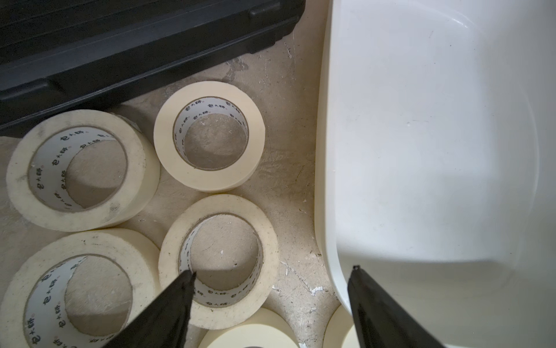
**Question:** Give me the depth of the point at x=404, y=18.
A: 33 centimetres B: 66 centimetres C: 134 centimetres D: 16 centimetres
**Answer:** A

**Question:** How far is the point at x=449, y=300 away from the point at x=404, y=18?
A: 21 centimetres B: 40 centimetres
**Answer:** B

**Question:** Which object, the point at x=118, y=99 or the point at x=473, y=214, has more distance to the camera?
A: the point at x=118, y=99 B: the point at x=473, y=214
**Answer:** B

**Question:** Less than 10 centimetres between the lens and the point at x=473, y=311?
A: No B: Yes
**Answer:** A

